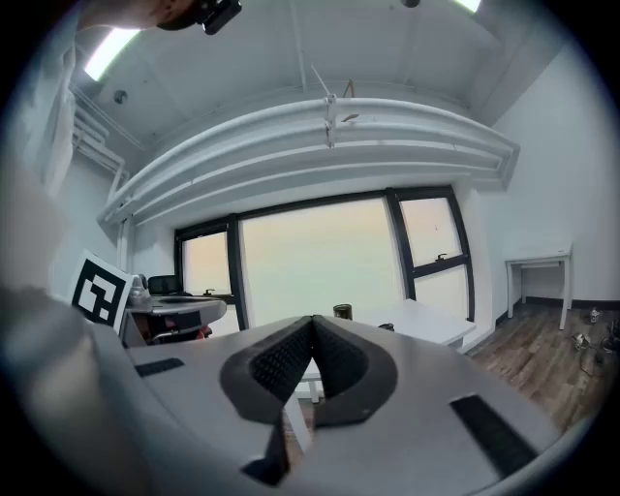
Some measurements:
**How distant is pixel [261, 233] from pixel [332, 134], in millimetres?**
1138 millimetres

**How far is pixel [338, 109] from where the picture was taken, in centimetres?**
69.3 centimetres

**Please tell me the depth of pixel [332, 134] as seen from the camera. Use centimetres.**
88.3 centimetres

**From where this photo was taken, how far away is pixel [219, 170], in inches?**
43.1 inches

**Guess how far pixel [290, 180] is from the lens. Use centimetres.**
119.1 centimetres

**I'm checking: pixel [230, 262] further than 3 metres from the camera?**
No

